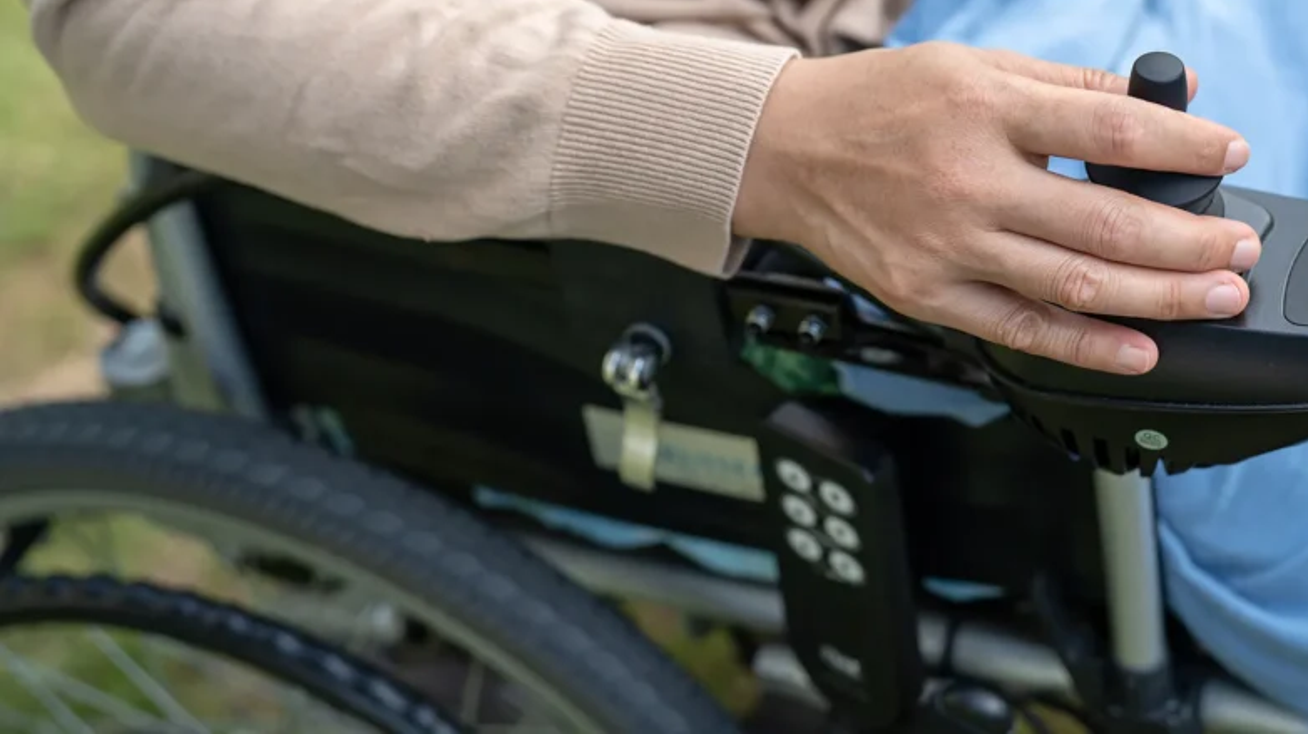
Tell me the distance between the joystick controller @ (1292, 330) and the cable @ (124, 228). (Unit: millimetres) roughly 503 millimetres
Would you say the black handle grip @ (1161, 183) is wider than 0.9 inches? Yes
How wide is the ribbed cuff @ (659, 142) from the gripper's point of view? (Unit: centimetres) roughly 7.7 centimetres
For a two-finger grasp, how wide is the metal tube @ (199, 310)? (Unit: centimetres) Around 2.0 centimetres across.
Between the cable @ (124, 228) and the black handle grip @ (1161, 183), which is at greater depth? The cable is the more distant one.
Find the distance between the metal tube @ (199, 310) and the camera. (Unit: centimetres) Roughly 101.0 centimetres.
